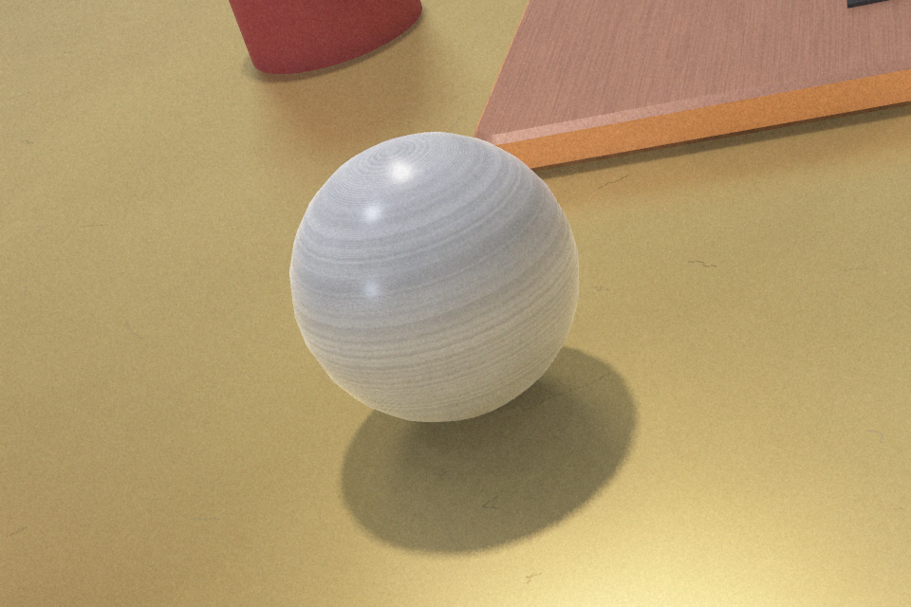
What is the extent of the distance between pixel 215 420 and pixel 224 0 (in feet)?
0.99

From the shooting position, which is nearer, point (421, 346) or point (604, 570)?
point (604, 570)

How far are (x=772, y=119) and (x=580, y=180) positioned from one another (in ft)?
0.16

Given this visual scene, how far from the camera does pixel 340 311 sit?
310 mm

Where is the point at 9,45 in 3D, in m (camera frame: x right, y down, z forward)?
(-0.176, -0.102, 0.669)

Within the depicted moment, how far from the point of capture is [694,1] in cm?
46.2

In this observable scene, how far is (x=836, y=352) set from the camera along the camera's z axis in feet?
1.05

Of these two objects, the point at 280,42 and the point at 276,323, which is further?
the point at 280,42

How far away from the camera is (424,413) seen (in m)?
0.32

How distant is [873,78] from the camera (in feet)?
1.29

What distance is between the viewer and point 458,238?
12.01 inches

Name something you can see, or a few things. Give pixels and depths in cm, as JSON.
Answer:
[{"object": "ball", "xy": [435, 277], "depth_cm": 30.4}]

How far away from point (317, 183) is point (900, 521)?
8.95 inches

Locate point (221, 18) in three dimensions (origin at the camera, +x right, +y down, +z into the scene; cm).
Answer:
(-8.5, -10.4, 61.6)

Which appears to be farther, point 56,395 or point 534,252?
point 56,395

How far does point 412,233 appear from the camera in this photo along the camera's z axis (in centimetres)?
30.5

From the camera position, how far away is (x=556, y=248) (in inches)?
12.46
